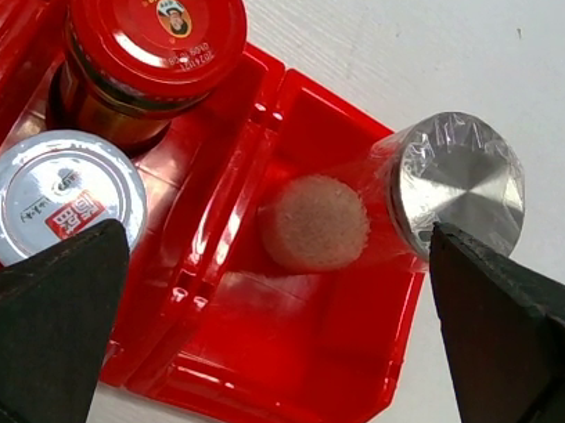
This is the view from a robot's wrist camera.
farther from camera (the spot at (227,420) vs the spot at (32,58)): The spot at (227,420).
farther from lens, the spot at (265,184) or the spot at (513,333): The spot at (265,184).
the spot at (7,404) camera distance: 3.7 in.
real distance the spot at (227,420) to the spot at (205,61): 7.5 in.
